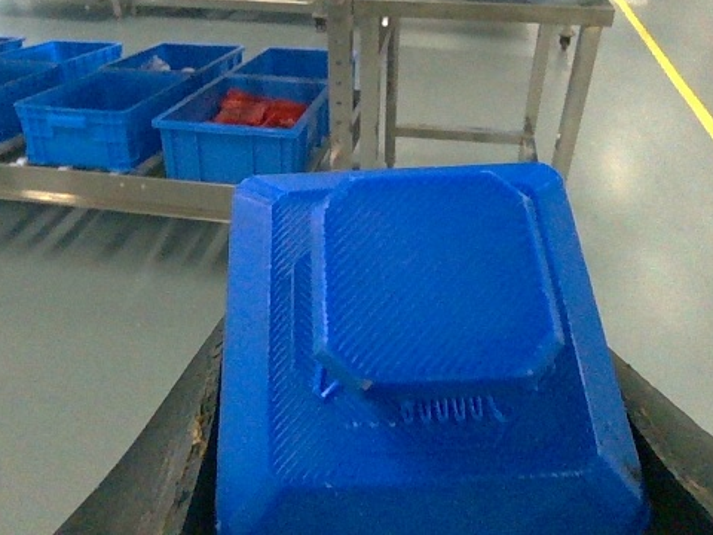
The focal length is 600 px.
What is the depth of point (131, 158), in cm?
155.9
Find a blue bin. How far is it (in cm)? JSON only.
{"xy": [421, 385], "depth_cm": 6.2}
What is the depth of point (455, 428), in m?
0.065
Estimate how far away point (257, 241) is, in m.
0.074
